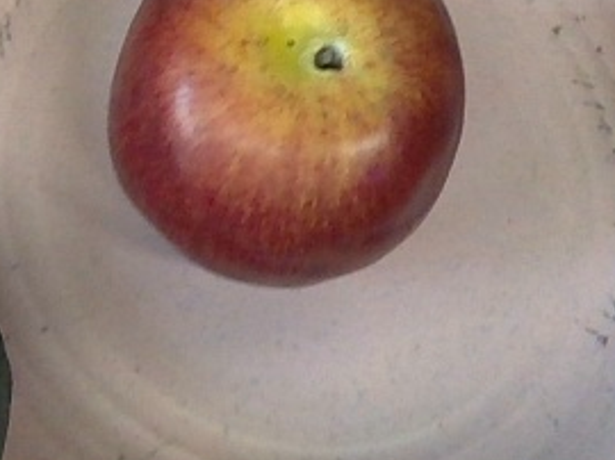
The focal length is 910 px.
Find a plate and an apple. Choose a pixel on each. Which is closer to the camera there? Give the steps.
Plate: at (388, 452), depth ≈ 21.7 cm
Apple: at (288, 99), depth ≈ 17.1 cm
Depths: 17.1 < 21.7
Closer: apple
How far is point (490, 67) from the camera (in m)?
0.269
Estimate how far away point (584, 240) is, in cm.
25.0
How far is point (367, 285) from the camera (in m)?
0.232
